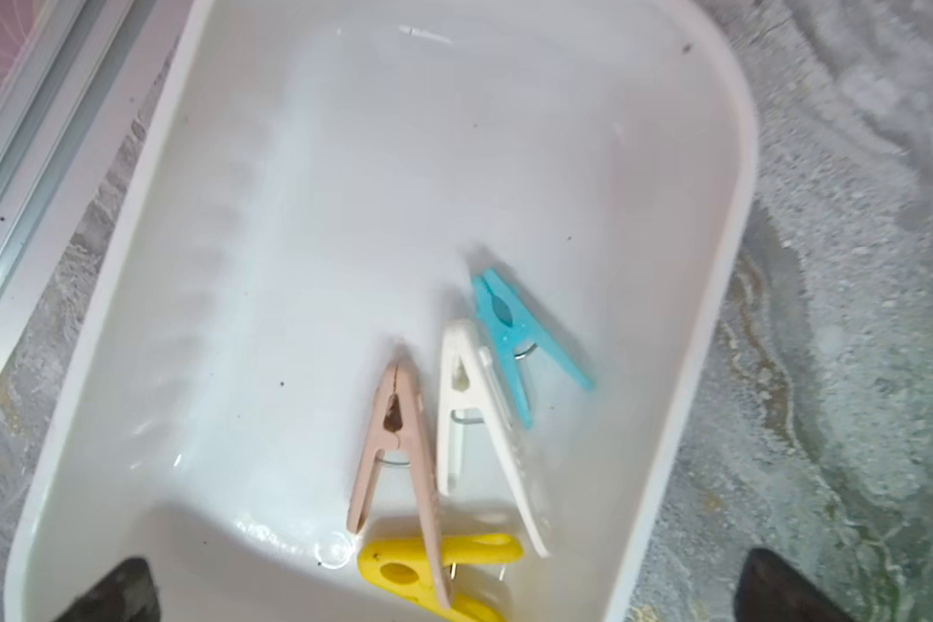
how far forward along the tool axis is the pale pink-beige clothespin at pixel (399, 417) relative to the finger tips 10.8 cm
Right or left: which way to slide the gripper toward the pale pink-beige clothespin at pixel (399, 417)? left
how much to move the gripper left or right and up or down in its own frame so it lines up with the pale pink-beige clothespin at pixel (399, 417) left by 1.8 cm, down by 6.5 cm
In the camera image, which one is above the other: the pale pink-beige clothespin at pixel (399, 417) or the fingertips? the pale pink-beige clothespin at pixel (399, 417)
